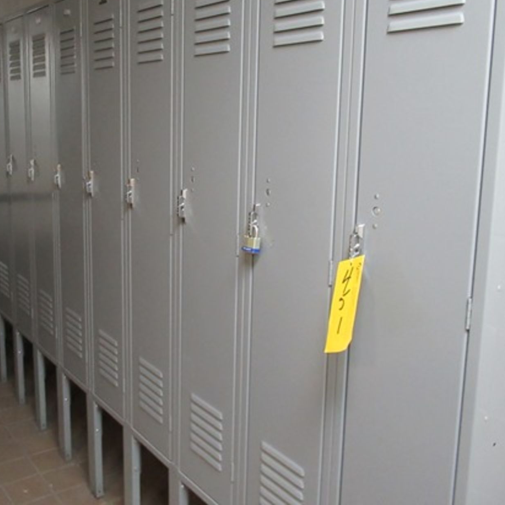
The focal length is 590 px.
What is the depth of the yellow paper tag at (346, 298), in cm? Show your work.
Endpoints: (351, 257), (336, 353)
True span ≈ 21.8 cm
Span in the image = √((351 − 336)² + (353 − 257)²) = 97 px
Depth = focal length × true span / span in the image = 590 × 21.8 / 97 = 132.6 cm
